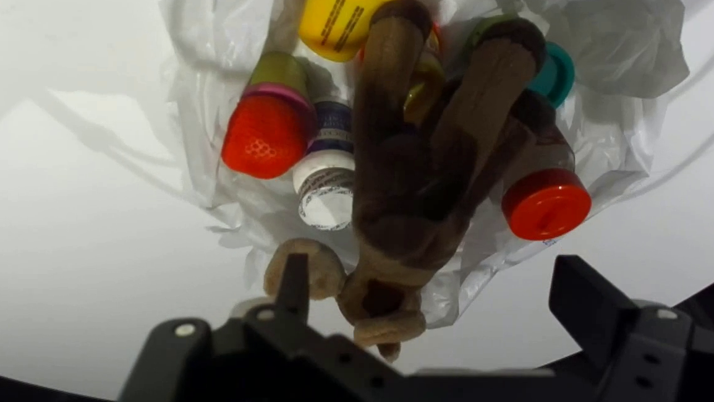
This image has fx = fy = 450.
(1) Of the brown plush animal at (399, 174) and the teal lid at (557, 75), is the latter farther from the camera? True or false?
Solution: true
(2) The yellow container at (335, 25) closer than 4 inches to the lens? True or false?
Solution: false
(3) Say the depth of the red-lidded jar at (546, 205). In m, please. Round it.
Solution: 0.24 meters
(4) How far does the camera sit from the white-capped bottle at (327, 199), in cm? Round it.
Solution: 26 centimeters
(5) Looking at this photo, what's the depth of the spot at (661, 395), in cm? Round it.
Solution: 8 centimeters
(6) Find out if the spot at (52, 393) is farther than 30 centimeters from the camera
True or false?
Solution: true
